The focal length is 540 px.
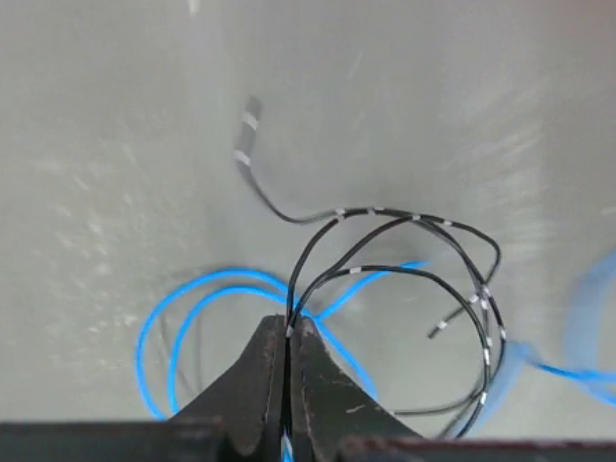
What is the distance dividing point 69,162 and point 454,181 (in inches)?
5.72

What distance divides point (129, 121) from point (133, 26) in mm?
33

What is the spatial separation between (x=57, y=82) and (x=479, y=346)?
19.1cm

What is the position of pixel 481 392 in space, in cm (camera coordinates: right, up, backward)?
(7.1, -6.6, -22.1)

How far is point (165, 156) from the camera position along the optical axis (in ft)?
0.664

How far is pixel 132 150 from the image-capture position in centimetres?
20.2

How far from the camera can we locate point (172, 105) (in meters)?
0.199

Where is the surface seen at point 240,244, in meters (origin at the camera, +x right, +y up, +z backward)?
(-0.026, -0.005, -0.209)

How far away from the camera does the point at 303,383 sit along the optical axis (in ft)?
0.309

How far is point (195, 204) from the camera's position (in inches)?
8.10

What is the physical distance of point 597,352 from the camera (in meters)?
0.218

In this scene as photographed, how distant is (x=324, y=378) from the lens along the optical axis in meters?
0.097

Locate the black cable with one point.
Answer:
[389, 216]

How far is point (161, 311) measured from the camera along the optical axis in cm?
21.4

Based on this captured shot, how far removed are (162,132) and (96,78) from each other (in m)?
0.031
